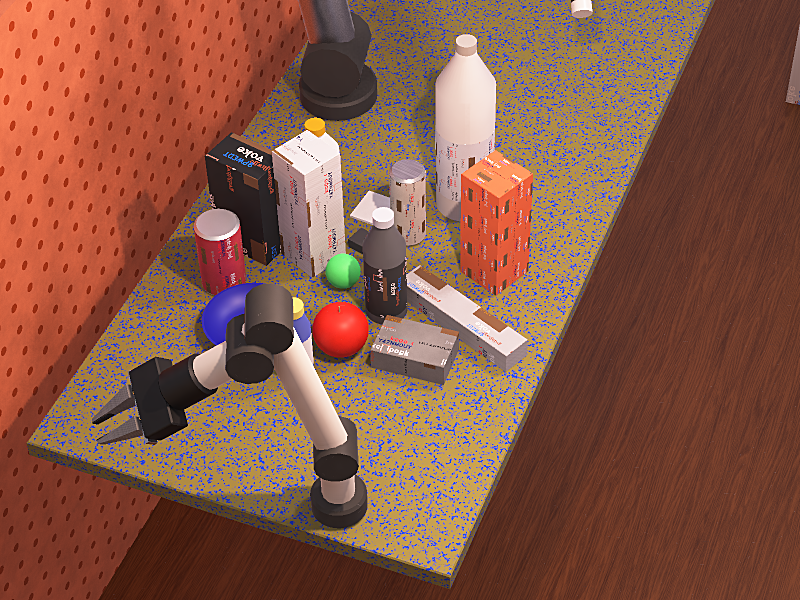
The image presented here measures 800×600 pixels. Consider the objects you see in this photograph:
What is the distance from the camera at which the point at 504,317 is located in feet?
8.255

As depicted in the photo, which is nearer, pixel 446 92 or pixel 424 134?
pixel 446 92

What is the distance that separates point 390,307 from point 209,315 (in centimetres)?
26.1

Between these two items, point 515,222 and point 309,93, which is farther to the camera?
point 309,93

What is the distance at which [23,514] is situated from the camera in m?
2.860

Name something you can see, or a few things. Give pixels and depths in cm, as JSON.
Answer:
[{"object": "can", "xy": [219, 250], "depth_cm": 248.3}]

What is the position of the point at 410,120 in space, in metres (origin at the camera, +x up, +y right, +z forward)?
(0.292, 0.017, 2.825)

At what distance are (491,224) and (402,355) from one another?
226 millimetres

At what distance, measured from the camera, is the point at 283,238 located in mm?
2583

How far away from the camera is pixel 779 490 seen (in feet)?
11.142

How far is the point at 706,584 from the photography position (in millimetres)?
3247

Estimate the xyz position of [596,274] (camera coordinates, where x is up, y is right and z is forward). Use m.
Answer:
(0.056, 0.431, 3.816)

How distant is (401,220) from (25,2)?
62.3cm

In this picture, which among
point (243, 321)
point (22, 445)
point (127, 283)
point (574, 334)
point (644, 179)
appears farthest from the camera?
point (644, 179)

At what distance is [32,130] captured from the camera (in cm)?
256.0

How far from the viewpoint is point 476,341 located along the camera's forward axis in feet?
8.059

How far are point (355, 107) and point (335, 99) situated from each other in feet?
0.114

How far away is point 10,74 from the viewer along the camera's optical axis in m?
2.460
